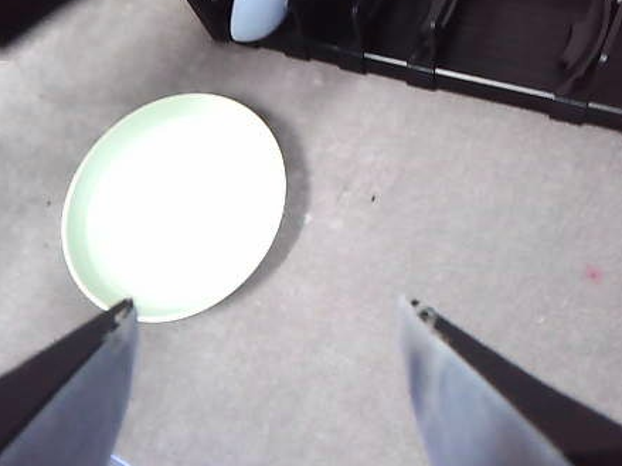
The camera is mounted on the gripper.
Give me the range from the camera to the point at (547, 182). I need it in cm.
Answer:
46.4 cm.
How far do you reckon the point at (282, 196) is from the point at (156, 87)? I need it in cm.
Answer:
18.3 cm.
quick q: the point at (360, 244) farther from cam than the point at (23, 252)? Write 1 for yes and 0 for no.
Answer:
0
What's the depth to the point at (184, 302)? I need it in cm.
Answer:
50.8 cm.
